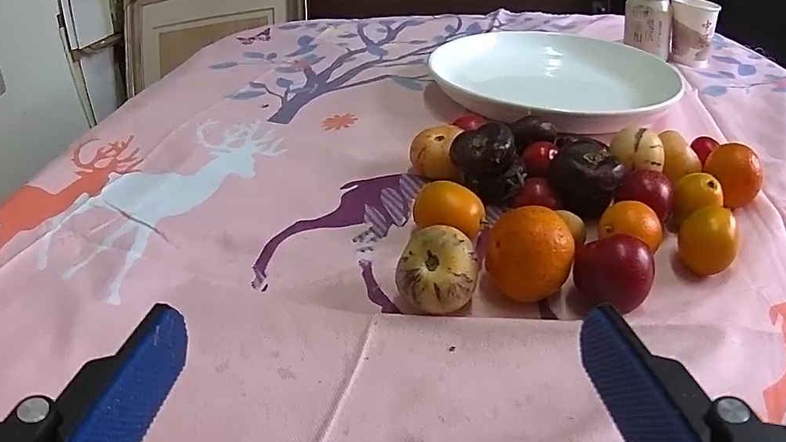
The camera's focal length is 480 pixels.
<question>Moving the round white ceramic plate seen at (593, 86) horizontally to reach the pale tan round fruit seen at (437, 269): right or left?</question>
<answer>left</answer>
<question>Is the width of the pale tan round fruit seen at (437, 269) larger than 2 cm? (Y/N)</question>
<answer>Y</answer>
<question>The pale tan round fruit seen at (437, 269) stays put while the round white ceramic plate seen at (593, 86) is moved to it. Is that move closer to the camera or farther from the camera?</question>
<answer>closer</answer>
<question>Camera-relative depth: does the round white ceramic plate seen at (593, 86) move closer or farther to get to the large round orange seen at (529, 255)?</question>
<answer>closer</answer>
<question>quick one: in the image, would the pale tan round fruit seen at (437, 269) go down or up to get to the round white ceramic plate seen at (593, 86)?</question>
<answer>up</answer>
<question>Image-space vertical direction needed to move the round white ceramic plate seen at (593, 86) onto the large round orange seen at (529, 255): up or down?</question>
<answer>down</answer>
